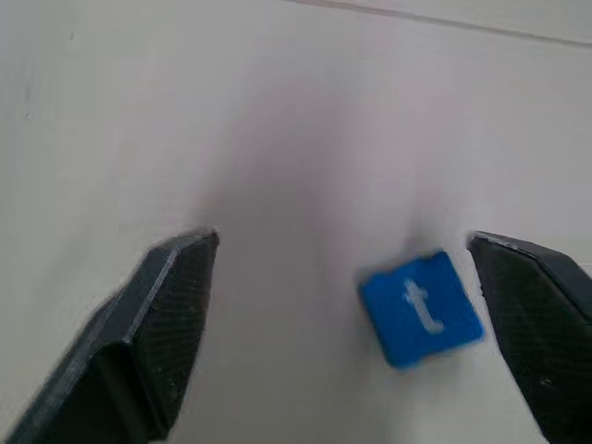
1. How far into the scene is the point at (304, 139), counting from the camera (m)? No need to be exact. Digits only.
0.15
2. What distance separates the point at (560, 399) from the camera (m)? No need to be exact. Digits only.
0.07
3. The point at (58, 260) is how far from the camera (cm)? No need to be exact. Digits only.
13
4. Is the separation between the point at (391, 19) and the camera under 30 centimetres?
yep
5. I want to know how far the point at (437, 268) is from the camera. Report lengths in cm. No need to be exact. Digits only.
12
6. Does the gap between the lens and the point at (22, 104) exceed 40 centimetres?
nope
